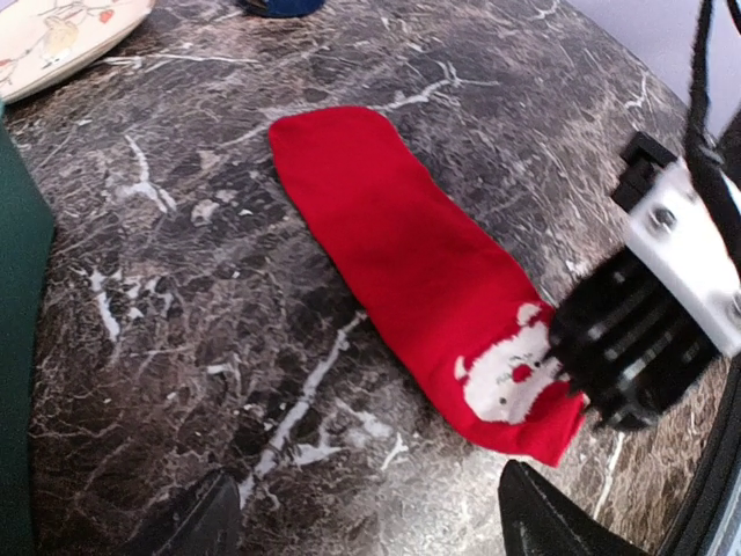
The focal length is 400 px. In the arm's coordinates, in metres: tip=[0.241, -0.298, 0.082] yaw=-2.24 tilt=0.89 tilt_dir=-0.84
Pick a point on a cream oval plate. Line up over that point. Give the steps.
Cream oval plate: pixel (52, 37)
Where the gripper would land: (333, 476)
Offset right in the picture ≈ -0.253 m
Offset up in the picture ≈ 0.289 m
Picture right, in the arm's axes = (cos(yaw), sin(yaw)) = (cos(-2.24), sin(-2.24)) = (-0.620, -0.784)
Picture up, in the arm's axes = (-sin(yaw), cos(yaw)) = (0.784, -0.620)
Move = offset right × picture right + offset up × picture up = -0.253 × (-0.620, -0.784) + 0.289 × (0.784, -0.620) = (0.383, 0.019) m
New position = tip + move = (0.241, -0.298) + (0.383, 0.019) = (0.624, -0.279) m
Length of the move = √(0.383² + 0.019²) = 0.383 m
Lined up to begin with (within 0.02 m)? 0.383 ≥ 0.02, so no
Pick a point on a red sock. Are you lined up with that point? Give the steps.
Red sock: pixel (448, 300)
Where the gripper would land: (333, 476)
Offset right in the picture ≈ 0.051 m
Offset up in the picture ≈ 0.077 m
Picture right, in the arm's axes = (cos(yaw), sin(yaw)) = (cos(-2.24), sin(-2.24)) = (-0.620, -0.784)
Picture up, in the arm's axes = (-sin(yaw), cos(yaw)) = (0.784, -0.620)
Move = offset right × picture right + offset up × picture up = 0.051 × (-0.620, -0.784) + 0.077 × (0.784, -0.620) = (0.029, -0.088) m
New position = tip + move = (0.241, -0.298) + (0.029, -0.088) = (0.270, -0.386) m
Length of the move = √(0.029² + (-0.088)²) = 0.093 m
Lined up (within 0.02 m)? 0.093 ≥ 0.02, so no
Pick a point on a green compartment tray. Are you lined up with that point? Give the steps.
Green compartment tray: pixel (27, 222)
Where the gripper would land: (333, 476)
Offset right in the picture ≈ -0.152 m
Offset up in the picture ≈ 0.092 m
Picture right, in the arm's axes = (cos(yaw), sin(yaw)) = (cos(-2.24), sin(-2.24)) = (-0.620, -0.784)
Picture up, in the arm's axes = (-sin(yaw), cos(yaw)) = (0.784, -0.620)
Move = offset right × picture right + offset up × picture up = -0.152 × (-0.620, -0.784) + 0.092 × (0.784, -0.620) = (0.166, 0.062) m
New position = tip + move = (0.241, -0.298) + (0.166, 0.062) = (0.407, -0.236) m
Length of the move = √(0.166² + 0.062²) = 0.177 m
Lined up (within 0.02 m)? 0.177 ≥ 0.02, so no
